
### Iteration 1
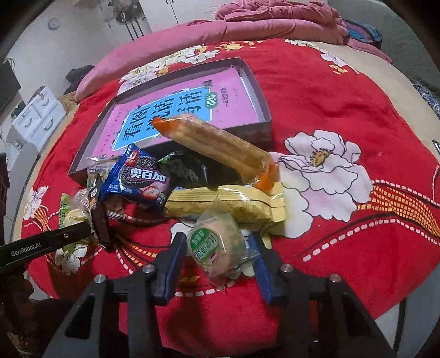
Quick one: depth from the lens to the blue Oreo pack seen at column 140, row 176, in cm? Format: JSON {"result_cm": 14}
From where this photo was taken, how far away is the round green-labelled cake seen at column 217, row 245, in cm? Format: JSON {"result_cm": 10}
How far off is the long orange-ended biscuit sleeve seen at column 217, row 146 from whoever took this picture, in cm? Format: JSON {"result_cm": 12}

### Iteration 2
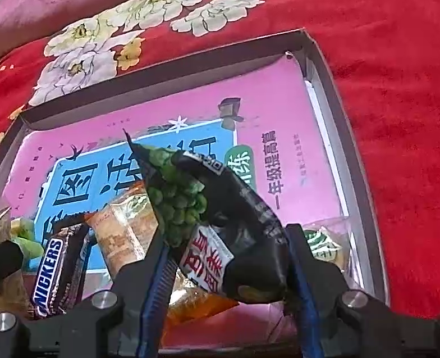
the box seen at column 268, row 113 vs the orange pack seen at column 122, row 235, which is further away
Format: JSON {"result": "box"}

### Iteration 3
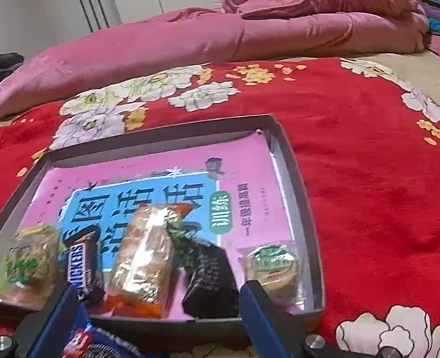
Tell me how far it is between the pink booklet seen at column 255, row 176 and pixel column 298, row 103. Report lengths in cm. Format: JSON {"result_cm": 15}
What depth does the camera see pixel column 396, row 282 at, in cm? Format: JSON {"result_cm": 16}
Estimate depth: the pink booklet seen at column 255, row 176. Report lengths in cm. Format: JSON {"result_cm": 27}
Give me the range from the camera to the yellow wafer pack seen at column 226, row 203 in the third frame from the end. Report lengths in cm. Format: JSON {"result_cm": 12}
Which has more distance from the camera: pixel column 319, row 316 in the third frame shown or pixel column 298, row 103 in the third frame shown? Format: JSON {"result": "pixel column 298, row 103 in the third frame shown"}
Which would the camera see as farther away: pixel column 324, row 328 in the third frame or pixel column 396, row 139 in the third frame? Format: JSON {"result": "pixel column 396, row 139 in the third frame"}
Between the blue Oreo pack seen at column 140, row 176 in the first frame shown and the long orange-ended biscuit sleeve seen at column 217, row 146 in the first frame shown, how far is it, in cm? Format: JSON {"result_cm": 8}
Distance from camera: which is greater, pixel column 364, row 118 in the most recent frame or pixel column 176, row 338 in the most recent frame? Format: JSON {"result": "pixel column 364, row 118 in the most recent frame"}
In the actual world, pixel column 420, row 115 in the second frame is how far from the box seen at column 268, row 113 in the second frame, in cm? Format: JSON {"result_cm": 11}
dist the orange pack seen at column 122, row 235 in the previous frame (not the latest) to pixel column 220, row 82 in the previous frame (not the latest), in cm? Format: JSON {"result_cm": 16}
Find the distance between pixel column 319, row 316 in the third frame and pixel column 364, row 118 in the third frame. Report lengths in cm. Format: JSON {"result_cm": 27}
